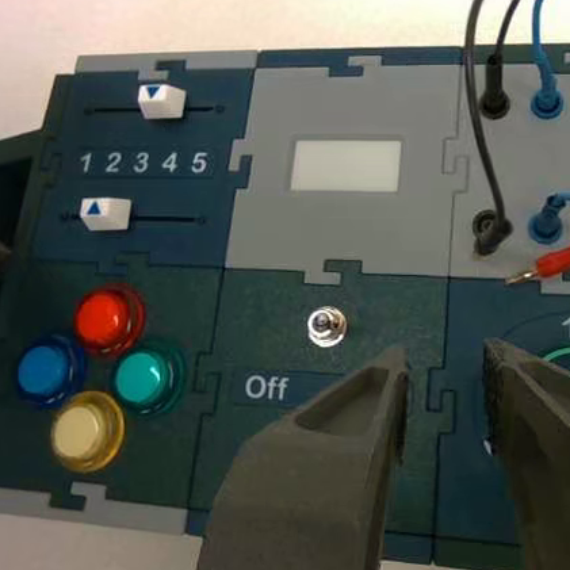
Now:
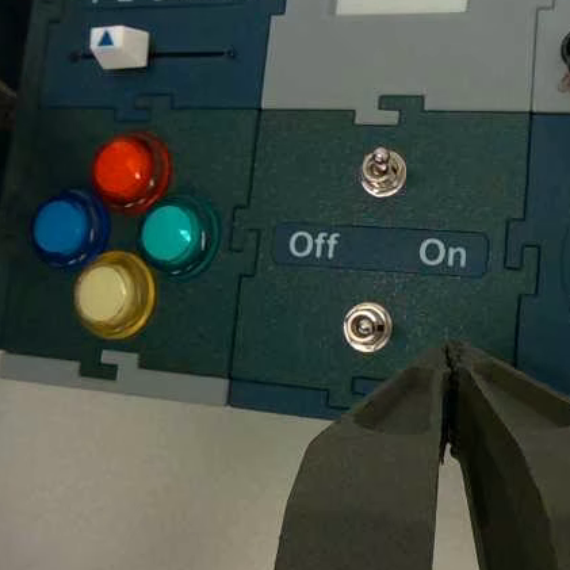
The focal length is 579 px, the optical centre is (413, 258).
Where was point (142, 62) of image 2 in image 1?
[124, 226]
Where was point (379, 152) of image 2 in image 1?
[324, 308]
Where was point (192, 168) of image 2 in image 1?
[163, 318]
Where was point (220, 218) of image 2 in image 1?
[185, 363]
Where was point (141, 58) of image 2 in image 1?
[123, 223]
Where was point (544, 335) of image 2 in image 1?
[460, 468]
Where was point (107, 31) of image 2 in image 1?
[96, 202]
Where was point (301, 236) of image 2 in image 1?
[256, 379]
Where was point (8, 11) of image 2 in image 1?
[9, 175]
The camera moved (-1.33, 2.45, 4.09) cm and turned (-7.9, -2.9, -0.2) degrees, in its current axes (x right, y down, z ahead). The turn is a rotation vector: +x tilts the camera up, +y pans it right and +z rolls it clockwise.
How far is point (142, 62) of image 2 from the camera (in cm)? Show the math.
In image 1: (124, 226)
Lens distortion: small
Corrected for the turn = (124, 226) rotated by (7.9, 2.9, 0.2) degrees = (155, 146)
Parallax in y = 146 - 62 = 84 px
Pixels from centre = 146 - 258 = -112 px
Depth = (focal length · move down - pixels from centre · move ahead) / parallax = (579 · 2.45 - (-112) · 4.09) / 84 = (1418.55 - (-458.08)) / 84 = 1876.63 / 84 = 22.3 cm
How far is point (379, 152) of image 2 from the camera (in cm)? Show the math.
In image 1: (324, 308)
Lens distortion: small
Corrected for the turn = (324, 308) rotated by (7.9, 2.9, 0.2) degrees = (354, 228)
Parallax in y = 228 - 152 = 76 px
Pixels from centre = 228 - 258 = -30 px
Depth = (focal length · move down - pixels from centre · move ahead) / parallax = (579 · 2.45 - (-30) · 4.09) / 76 = (1418.55 - (-122.7)) / 76 = 1541.25 / 76 = 20.3 cm
